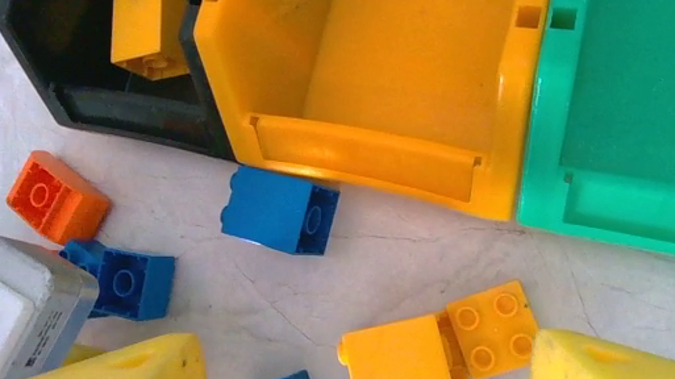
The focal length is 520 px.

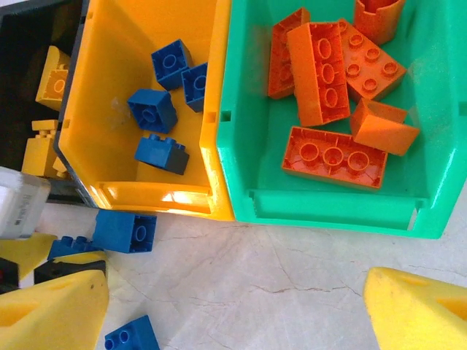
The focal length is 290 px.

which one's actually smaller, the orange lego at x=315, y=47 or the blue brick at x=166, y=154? The blue brick
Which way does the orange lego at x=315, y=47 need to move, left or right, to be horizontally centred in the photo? Left
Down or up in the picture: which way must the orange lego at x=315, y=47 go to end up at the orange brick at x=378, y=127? Down
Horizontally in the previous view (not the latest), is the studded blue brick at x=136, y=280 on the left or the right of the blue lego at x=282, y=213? Left
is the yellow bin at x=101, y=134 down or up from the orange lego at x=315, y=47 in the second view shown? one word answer Down
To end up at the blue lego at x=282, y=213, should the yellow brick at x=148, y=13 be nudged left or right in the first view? Right
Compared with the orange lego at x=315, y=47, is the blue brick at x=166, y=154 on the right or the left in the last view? Left
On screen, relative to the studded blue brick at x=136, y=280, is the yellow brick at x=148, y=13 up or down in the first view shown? Up
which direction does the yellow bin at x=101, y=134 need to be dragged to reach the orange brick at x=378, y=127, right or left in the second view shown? Right
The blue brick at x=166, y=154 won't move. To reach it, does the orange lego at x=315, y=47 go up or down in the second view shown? Down
